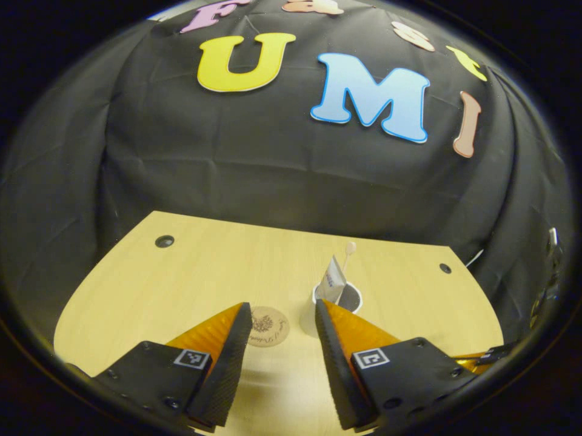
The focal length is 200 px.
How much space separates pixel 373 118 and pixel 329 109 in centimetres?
14.0

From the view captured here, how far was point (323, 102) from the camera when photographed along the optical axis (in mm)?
483

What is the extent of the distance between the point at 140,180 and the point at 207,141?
1.197 feet

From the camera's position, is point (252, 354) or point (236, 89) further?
point (236, 89)

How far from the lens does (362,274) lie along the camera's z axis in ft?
1.51

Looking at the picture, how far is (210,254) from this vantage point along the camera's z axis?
441mm

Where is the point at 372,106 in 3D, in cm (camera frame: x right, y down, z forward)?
(25.9, -39.4, 47.1)

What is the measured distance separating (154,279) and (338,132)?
0.66 meters

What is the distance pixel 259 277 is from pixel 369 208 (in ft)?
1.45

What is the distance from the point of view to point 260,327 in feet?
0.95

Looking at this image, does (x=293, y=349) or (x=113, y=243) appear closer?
(x=293, y=349)

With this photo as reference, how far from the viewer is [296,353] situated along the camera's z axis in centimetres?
25.1

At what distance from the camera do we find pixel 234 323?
0.342 feet

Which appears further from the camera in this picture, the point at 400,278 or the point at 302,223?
the point at 302,223

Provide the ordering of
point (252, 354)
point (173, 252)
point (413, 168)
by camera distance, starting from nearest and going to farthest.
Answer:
point (252, 354) → point (173, 252) → point (413, 168)

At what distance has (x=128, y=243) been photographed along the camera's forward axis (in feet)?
1.31

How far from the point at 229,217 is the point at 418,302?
671 mm

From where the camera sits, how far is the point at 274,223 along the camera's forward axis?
0.67m

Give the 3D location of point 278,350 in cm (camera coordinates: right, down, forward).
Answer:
(-1.7, 25.1, 25.2)

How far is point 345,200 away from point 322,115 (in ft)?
1.03

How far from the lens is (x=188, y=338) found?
3.10 inches

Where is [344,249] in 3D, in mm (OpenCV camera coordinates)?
(155, 104, 544)

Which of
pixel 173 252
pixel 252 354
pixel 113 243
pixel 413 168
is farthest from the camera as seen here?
pixel 113 243
